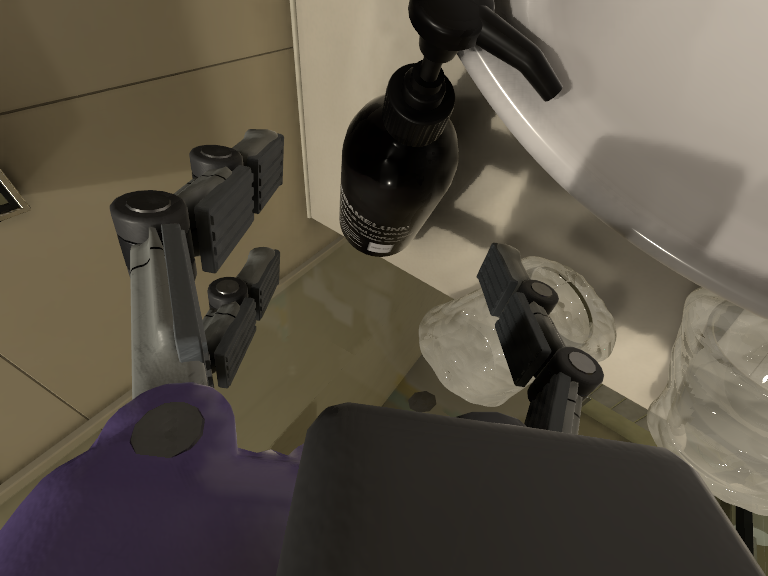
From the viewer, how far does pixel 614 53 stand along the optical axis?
13.4 cm

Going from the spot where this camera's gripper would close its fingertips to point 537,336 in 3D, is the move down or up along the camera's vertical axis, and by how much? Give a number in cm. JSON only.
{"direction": "down", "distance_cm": 3.1}

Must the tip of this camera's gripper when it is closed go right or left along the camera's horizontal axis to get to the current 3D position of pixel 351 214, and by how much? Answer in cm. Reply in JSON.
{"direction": "left", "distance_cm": 2.2}

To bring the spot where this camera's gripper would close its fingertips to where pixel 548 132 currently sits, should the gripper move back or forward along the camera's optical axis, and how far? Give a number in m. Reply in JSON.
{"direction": "back", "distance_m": 0.026}

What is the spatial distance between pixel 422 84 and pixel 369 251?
14.6 cm

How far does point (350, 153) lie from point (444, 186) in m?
0.052

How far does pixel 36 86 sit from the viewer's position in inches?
6.67

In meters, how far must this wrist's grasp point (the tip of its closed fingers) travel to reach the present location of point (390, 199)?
0.043

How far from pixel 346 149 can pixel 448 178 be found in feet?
0.182

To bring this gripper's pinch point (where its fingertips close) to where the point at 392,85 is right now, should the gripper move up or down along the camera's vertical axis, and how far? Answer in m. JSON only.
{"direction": "up", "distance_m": 0.070}

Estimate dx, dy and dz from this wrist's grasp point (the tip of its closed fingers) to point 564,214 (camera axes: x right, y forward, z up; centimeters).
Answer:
(11.6, 7.3, 3.3)

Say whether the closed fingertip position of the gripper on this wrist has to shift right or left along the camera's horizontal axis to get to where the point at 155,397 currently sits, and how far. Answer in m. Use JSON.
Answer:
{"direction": "left", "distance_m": 0.030}

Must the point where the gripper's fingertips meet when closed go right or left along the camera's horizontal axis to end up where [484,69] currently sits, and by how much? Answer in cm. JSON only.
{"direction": "right", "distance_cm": 3.6}

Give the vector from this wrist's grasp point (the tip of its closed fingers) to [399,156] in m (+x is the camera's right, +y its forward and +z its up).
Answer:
(0.007, 0.013, 0.048)

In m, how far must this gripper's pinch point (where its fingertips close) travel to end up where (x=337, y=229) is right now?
0.236

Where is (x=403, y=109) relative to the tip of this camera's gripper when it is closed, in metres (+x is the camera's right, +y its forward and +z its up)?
(0.007, -0.008, 0.060)

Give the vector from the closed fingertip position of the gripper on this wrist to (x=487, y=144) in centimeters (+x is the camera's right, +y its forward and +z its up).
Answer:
(6.7, 7.7, 8.0)

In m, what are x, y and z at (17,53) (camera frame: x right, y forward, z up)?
(-0.166, 0.159, 0.106)

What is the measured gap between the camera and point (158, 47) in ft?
0.662

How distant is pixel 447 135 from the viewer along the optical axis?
17.4 centimetres
